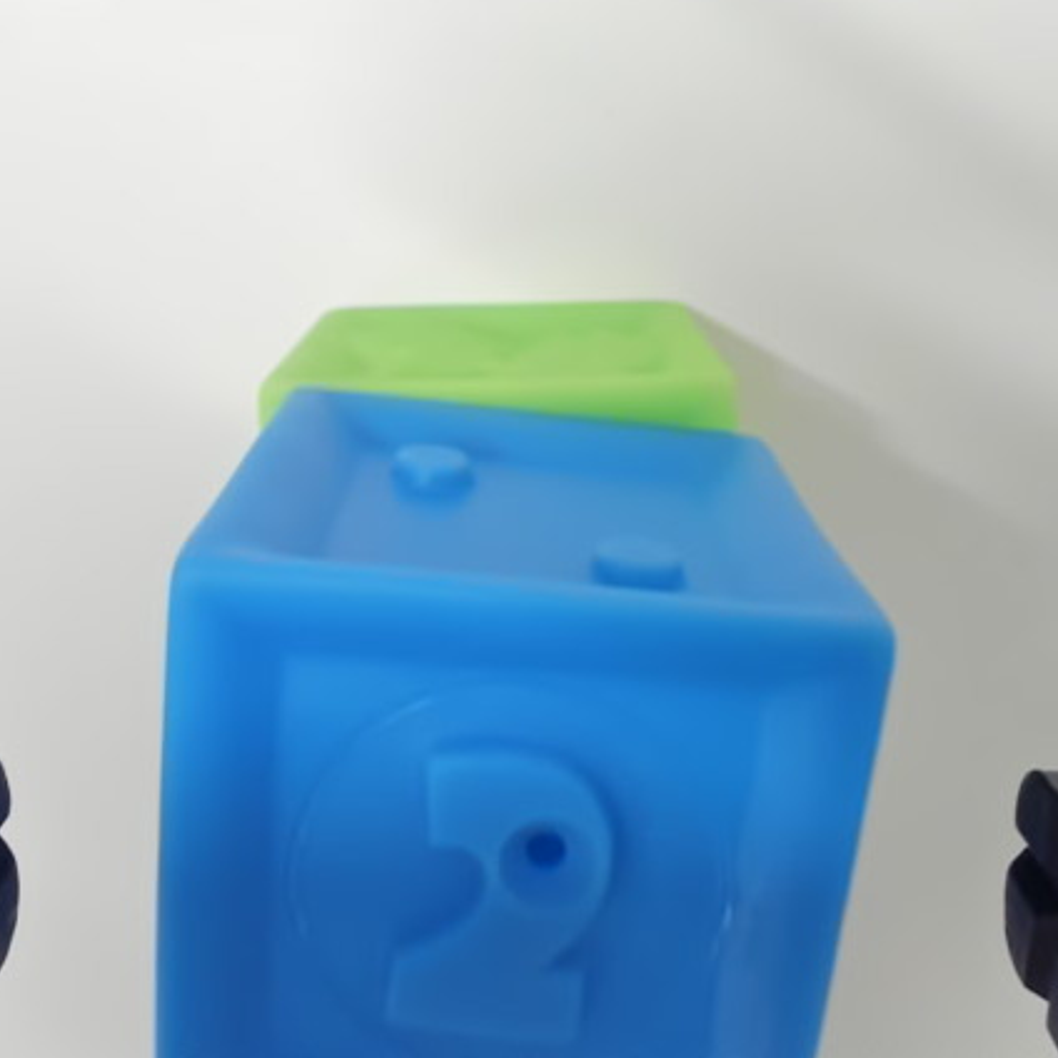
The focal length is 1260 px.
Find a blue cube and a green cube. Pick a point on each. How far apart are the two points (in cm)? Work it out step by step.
Blue cube: pixel (527, 684), depth ~ 9.5 cm
Green cube: pixel (637, 363), depth ~ 15.3 cm
Gap in the image plane ~ 3.2 cm
Depth gap = 15.3 - 9.5 = 5.8 cm
Distance = sqrt(gap in the image plane**2 + depth gap**2) = sqrt(3.2**2 + 5.8**2) = 6.6 cm
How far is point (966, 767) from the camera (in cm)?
21.1
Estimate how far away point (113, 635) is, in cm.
20.3
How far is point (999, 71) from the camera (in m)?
0.180
